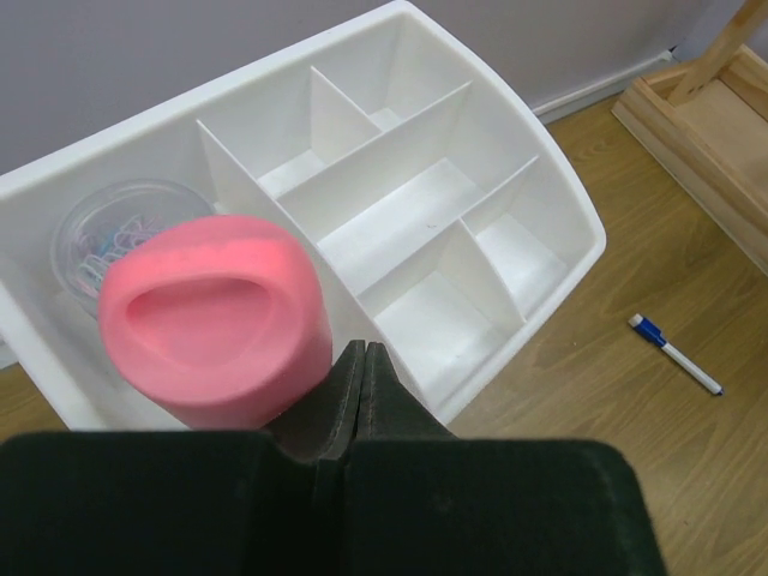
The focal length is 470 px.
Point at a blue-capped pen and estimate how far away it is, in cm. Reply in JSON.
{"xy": [643, 327], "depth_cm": 48.2}
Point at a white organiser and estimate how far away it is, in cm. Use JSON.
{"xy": [417, 179], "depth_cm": 27.2}
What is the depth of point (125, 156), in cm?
18.6
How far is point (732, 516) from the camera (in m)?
0.420
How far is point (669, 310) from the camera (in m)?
0.510
